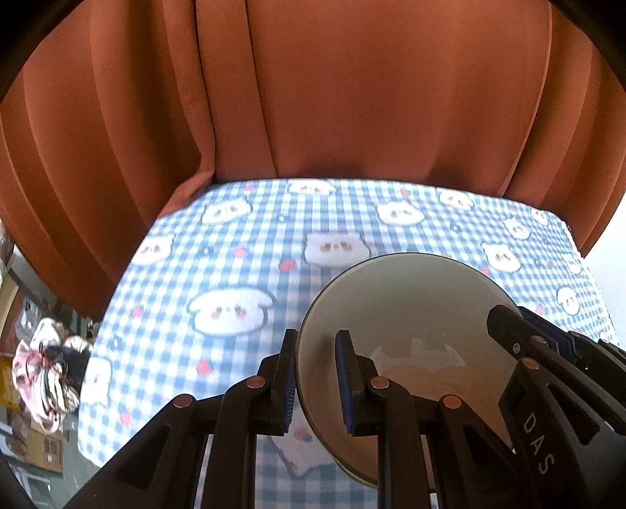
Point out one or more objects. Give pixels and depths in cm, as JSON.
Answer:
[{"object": "orange curtain", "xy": [352, 98], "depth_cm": 35.3}, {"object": "pale grey-white bowl", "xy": [407, 313], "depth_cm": 14.0}]

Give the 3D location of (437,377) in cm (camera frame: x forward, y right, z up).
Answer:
(12.8, 7.7, -6.6)

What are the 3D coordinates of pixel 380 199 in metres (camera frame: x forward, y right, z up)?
(0.468, 0.134, 0.154)

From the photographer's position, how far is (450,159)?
44.4cm

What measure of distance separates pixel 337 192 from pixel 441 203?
9.38 inches

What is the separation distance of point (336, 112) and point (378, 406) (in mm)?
465

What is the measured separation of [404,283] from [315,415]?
0.090 metres

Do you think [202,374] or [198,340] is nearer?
[202,374]

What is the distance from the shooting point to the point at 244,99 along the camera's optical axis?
0.332 m

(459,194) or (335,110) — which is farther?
(459,194)

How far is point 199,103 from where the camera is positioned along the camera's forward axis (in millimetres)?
306

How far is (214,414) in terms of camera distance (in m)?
0.066

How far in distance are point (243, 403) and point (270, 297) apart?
254 mm

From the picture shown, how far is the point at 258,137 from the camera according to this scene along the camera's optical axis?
16.09 inches

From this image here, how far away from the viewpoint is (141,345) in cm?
26.0

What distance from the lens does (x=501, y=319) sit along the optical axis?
0.340 ft

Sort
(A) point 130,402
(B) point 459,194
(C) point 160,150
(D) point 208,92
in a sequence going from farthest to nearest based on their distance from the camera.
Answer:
1. (B) point 459,194
2. (C) point 160,150
3. (D) point 208,92
4. (A) point 130,402

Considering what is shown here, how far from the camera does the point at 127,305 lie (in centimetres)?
29.7
